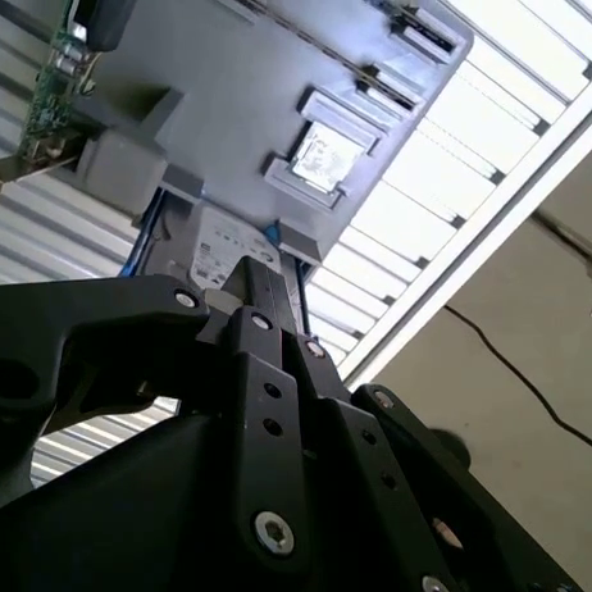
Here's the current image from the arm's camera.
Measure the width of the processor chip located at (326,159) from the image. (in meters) 0.037 m
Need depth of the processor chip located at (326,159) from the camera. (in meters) 0.330 m
